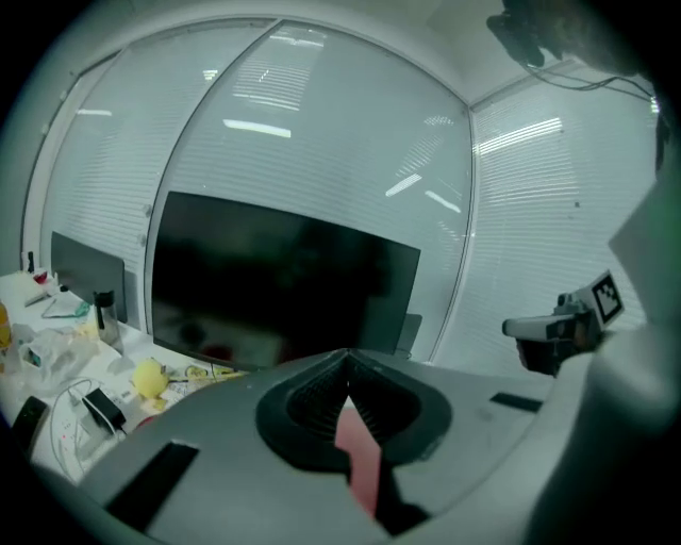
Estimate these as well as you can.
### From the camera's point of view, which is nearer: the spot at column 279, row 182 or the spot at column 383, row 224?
the spot at column 279, row 182

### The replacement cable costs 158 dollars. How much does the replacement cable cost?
The replacement cable costs 158 dollars.

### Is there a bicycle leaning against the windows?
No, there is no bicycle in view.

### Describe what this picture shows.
A fisheye view from a gripper shows dark screens, a cluttered white table with a round yellow object on it, and large glass panels with blinds behind.

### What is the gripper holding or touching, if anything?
A flat pinkish-red piece, apparently

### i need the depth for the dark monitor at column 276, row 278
11.8 inches

